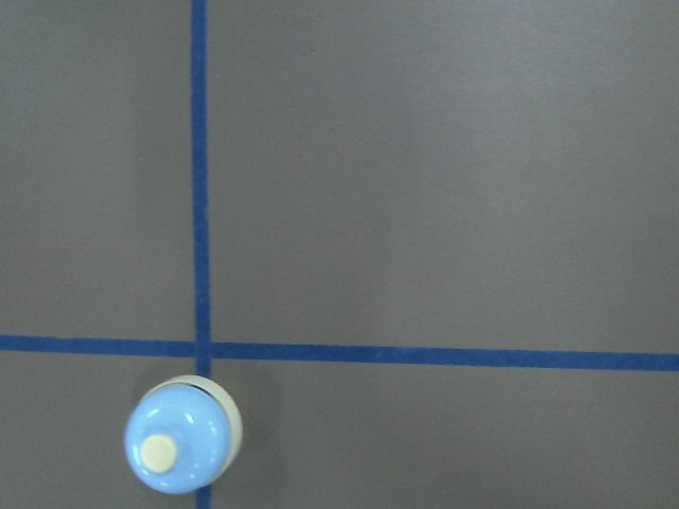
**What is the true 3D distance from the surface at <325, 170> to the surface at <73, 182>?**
I'd say 7 inches.

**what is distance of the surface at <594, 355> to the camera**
Somewhere near 11 inches.

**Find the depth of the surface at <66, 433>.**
I'd say 12 inches.

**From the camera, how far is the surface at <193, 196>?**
Its depth is about 12 inches.

